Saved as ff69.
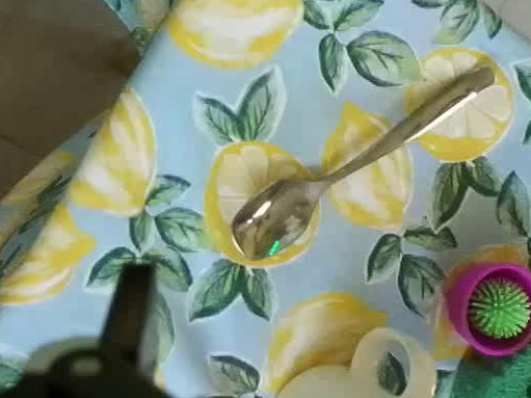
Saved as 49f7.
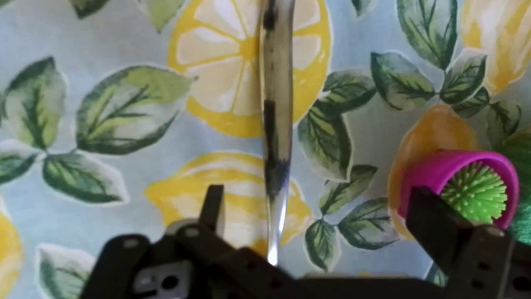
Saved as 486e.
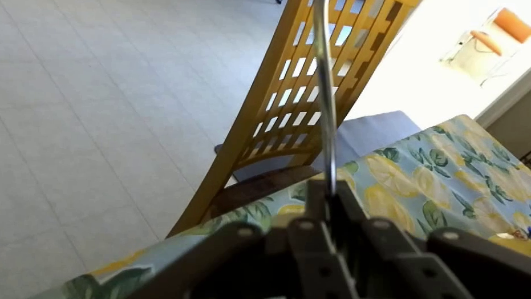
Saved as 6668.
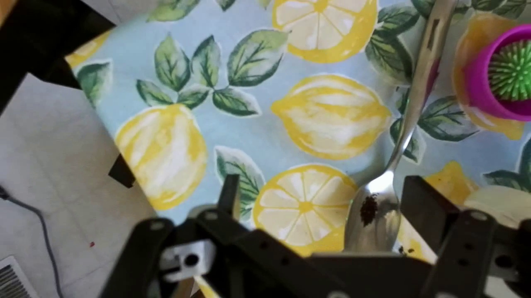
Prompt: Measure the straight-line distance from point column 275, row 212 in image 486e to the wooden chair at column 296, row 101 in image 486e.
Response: Around 49.0 cm.

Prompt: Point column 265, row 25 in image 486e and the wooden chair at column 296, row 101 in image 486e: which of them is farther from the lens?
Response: Point column 265, row 25 in image 486e is more distant.

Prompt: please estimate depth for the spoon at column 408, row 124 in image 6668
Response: About 22.7 cm from the camera.

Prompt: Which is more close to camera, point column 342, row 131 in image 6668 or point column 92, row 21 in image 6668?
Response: point column 342, row 131 in image 6668

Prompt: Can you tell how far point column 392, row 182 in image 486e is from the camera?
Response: I'd estimate 55.8 cm.

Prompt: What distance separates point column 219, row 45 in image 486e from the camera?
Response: It's about 228.6 cm away.

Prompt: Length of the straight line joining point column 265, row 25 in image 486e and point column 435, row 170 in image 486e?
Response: ~235.1 cm

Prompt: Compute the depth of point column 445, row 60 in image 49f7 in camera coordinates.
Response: About 19.2 cm.

